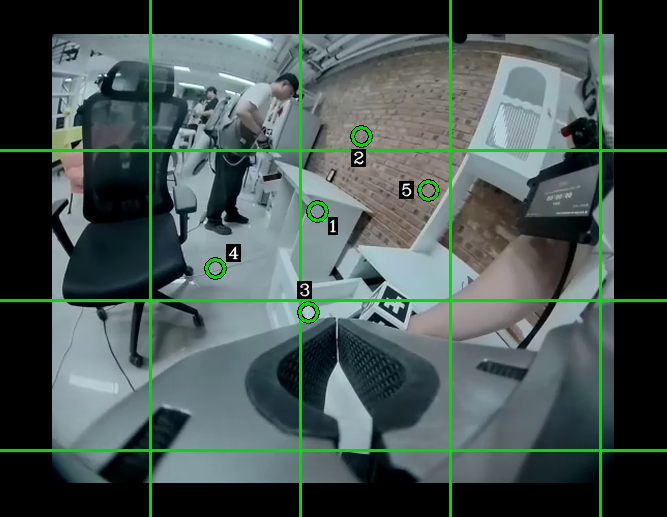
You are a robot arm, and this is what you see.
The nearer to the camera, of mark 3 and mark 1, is mark 3.
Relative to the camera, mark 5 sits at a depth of 87.6 centimeters.
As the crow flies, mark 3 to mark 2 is 172.0 centimeters.
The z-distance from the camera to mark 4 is 104.9 centimeters.
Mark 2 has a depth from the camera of 130.1 centimeters.
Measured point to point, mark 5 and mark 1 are 75.4 centimeters apart.
